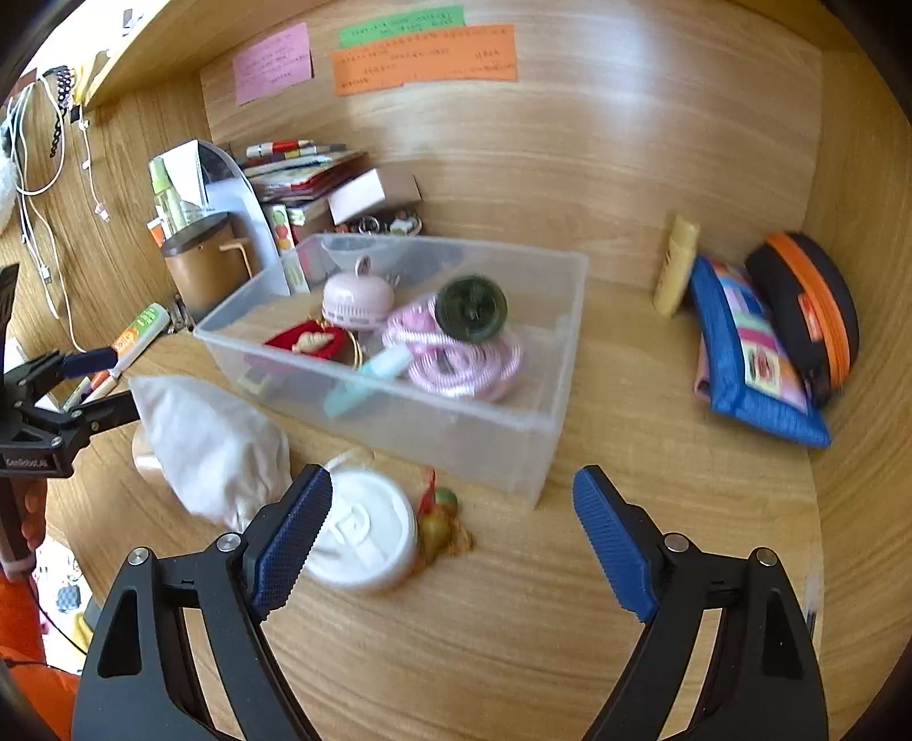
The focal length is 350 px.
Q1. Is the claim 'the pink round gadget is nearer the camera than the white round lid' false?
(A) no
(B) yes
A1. B

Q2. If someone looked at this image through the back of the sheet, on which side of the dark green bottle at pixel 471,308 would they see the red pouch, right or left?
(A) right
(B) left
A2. A

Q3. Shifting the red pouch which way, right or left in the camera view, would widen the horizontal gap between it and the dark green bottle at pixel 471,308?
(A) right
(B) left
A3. B

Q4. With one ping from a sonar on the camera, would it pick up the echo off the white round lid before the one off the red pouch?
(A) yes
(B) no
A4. A

